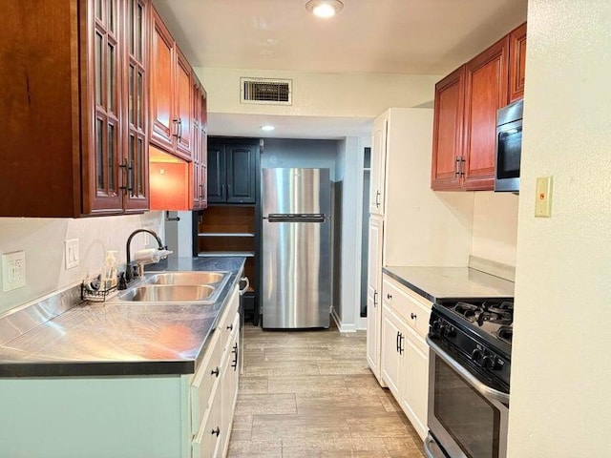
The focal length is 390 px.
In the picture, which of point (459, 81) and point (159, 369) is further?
point (459, 81)

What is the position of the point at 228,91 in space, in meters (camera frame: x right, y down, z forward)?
(-0.59, -1.06, 3.02)

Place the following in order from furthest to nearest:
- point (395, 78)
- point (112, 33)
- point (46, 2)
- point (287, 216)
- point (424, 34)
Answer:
point (287, 216), point (395, 78), point (424, 34), point (112, 33), point (46, 2)

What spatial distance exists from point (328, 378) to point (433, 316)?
4.70 feet

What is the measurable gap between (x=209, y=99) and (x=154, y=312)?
196cm

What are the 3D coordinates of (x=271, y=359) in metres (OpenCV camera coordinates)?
(-0.30, 1.16, 3.49)

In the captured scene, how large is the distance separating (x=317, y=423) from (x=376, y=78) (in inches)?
100

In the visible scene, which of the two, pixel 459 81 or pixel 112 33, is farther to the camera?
pixel 459 81

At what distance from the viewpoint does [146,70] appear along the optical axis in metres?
1.62

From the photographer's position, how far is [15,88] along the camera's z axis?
107 cm

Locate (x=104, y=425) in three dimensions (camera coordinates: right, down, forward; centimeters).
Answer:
(-56, 55, 109)

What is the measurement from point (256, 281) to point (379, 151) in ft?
7.15

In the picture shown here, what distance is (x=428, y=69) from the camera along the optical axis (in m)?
3.03

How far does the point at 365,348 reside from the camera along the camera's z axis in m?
3.78

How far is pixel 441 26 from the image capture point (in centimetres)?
229

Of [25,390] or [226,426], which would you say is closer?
[25,390]

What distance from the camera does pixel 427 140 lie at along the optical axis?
2.87m

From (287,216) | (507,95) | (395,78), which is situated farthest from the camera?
(287,216)

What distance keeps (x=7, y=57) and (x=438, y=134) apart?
2429 millimetres

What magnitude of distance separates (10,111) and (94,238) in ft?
3.04

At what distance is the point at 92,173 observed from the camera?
113cm

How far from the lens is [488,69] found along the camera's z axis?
2162 millimetres

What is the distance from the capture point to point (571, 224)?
2.92 ft
